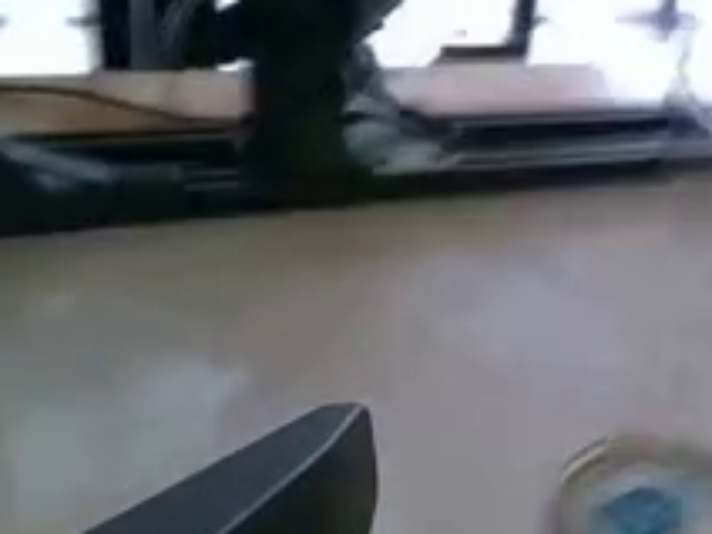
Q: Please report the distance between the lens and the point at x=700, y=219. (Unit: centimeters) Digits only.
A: 64.5
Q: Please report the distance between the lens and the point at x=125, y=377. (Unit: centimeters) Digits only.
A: 50.0
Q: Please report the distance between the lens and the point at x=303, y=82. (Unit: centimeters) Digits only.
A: 58.3
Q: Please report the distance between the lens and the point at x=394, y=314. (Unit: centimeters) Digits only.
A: 54.9
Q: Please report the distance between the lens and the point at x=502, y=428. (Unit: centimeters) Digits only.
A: 48.2
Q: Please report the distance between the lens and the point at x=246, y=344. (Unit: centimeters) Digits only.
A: 52.3
